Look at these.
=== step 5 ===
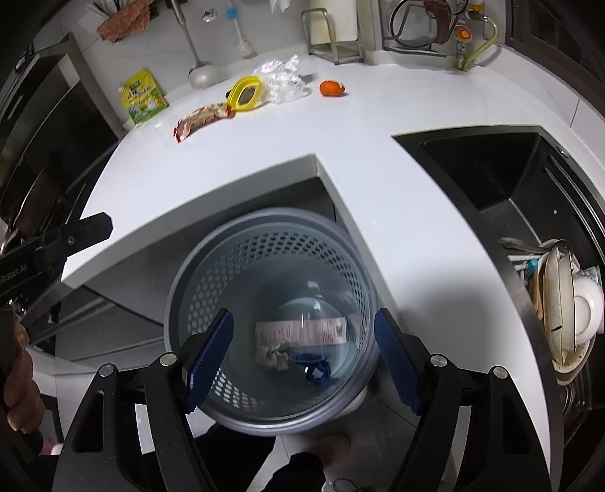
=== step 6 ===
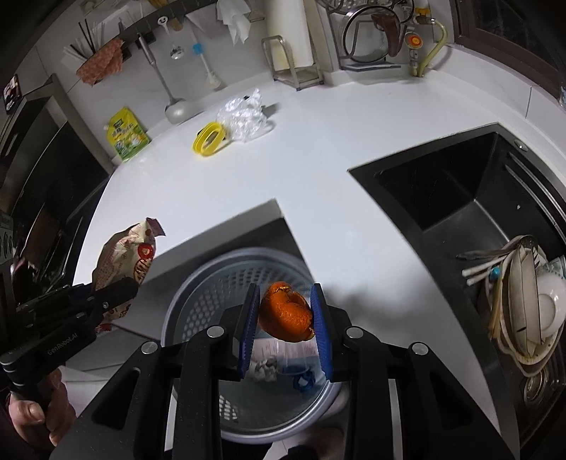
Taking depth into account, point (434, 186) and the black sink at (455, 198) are 0.120 m apart.
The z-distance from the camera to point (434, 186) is 0.288 m.
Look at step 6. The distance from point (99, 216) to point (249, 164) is 0.446 m.
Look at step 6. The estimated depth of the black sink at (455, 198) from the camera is 0.341 m.
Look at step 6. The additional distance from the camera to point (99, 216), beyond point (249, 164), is 0.101 m.
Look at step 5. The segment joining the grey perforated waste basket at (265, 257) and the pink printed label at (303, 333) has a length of 0.181 m.
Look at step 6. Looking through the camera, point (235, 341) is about 0.074 m away.
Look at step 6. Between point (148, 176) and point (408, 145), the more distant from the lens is point (148, 176).
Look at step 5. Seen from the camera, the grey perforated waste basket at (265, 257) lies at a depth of 0.365 m.
